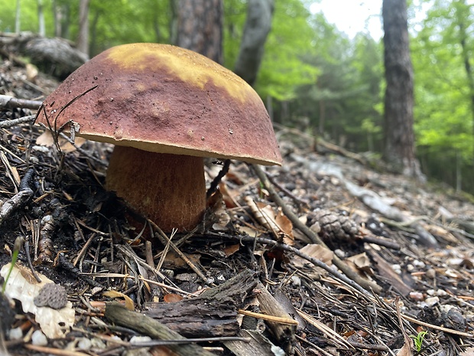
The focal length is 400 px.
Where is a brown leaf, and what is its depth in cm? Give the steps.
Location: (272, 220)
Endpoints: (245, 197), (293, 240)
Apparent span = sqrt((293 - 245)^2 + (240 - 197)^2) = 64 px
Physical span: about 4.7 cm
Depth = focal length * physical span / apparent span = 400 * 4.7 / 64 = 29.4 cm
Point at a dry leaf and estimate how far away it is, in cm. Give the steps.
Location: (313, 253)
Endpoints: (291, 260), (332, 252)
Apparent span = sqrt((332 - 291)^2 + (260 - 252)^2) = 42 px
Physical span: about 2.9 cm
Depth = focal length * physical span / apparent span = 400 * 2.9 / 42 = 27.6 cm
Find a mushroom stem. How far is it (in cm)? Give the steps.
Location: (160, 185)
Endpoints: (110, 161), (204, 208)
Apparent span = sqrt((204 - 110)^2 + (208 - 161)^2) = 105 px
Physical span: about 6.5 cm
Depth = focal length * physical span / apparent span = 400 * 6.5 / 105 = 24.8 cm
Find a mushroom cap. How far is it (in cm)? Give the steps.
Location: (163, 105)
Endpoints: (57, 89), (271, 123)
Apparent span = sqrt((271 - 57)^2 + (123 - 89)^2) = 217 px
Physical span: about 11.2 cm
Depth = focal length * physical span / apparent span = 400 * 11.2 / 217 = 20.6 cm
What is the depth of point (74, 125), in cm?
19.7
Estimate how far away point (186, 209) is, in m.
0.249
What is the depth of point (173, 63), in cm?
21.3
